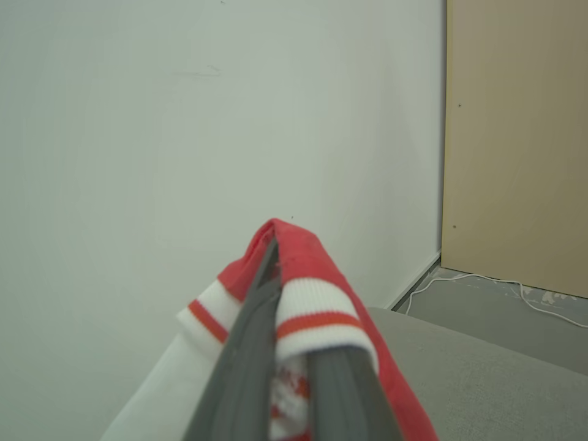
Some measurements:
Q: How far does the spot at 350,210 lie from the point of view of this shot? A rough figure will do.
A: 836 mm.
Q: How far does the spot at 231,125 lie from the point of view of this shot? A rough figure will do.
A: 528 mm.
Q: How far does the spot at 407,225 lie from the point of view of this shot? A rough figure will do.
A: 1113 mm.
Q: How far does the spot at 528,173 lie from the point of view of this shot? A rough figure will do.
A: 1066 mm.
